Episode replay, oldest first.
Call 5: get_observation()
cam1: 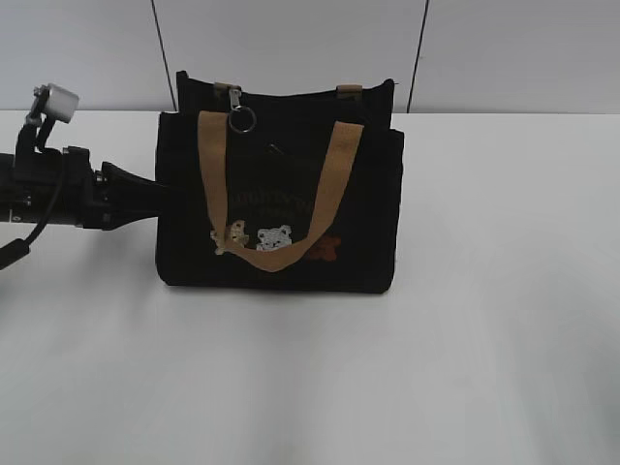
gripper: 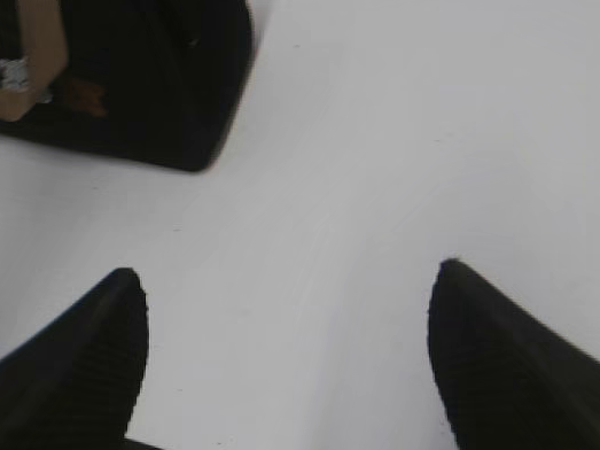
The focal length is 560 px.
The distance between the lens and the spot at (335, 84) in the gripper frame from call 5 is 45.3 centimeters.
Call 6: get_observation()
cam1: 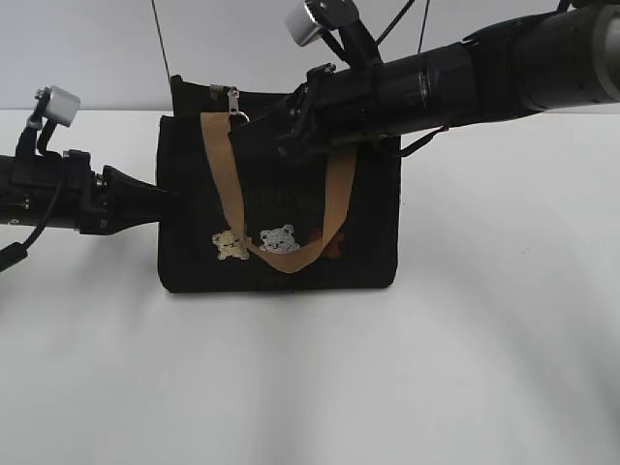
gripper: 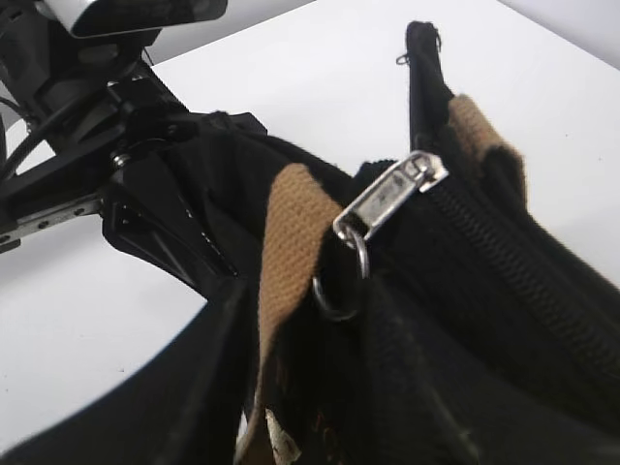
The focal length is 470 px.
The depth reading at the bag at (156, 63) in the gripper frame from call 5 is 36.2 centimeters.
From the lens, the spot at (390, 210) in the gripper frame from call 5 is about 38.8 centimeters away.
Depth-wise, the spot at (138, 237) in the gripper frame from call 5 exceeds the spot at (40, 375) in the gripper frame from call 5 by 32.5 centimeters.
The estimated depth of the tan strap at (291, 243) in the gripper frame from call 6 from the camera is 12.0 centimeters.
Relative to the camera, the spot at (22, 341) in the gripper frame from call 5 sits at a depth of 37.7 centimeters.
